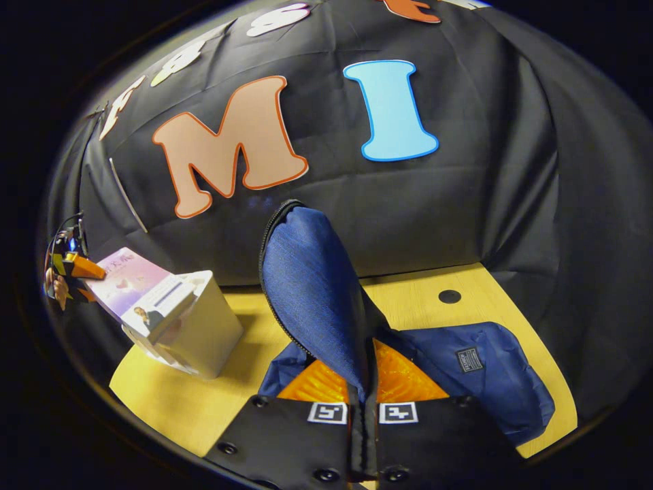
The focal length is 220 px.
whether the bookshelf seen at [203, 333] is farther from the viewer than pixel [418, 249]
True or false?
false
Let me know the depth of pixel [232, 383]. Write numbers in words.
thirty-seven centimetres
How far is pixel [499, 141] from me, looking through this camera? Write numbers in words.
forty-three centimetres
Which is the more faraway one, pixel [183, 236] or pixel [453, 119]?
pixel [183, 236]
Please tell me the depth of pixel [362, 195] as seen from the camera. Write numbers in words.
fifty-two centimetres
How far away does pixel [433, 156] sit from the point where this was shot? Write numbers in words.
forty-seven centimetres
